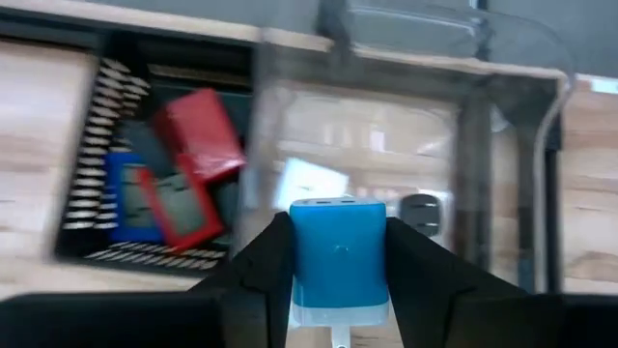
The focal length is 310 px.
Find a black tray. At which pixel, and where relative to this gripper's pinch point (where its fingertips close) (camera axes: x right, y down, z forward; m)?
(98, 145), offset (-0.152, -0.039, 0.099)

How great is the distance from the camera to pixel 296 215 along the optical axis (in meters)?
0.100

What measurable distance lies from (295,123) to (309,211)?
17.4cm

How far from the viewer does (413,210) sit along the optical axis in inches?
9.69

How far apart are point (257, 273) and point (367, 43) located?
0.731 ft

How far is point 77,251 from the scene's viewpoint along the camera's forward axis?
0.190 m

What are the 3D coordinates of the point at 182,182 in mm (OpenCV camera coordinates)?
(-88, 4, 218)

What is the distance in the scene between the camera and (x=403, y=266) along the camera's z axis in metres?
0.084

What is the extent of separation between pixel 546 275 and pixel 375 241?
224 millimetres

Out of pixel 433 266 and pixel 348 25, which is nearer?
pixel 433 266

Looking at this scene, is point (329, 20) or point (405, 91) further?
point (405, 91)

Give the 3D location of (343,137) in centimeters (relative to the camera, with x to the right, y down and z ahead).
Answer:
(2.8, -3.2, 26.6)

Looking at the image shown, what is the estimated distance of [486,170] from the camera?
0.260m

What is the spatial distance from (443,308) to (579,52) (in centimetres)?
34.9

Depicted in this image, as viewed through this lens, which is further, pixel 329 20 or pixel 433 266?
pixel 329 20

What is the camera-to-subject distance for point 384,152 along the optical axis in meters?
0.266

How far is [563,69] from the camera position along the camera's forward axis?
0.279 m

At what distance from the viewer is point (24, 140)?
9.76 inches

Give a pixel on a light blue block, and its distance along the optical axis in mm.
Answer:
(338,243), 100 mm
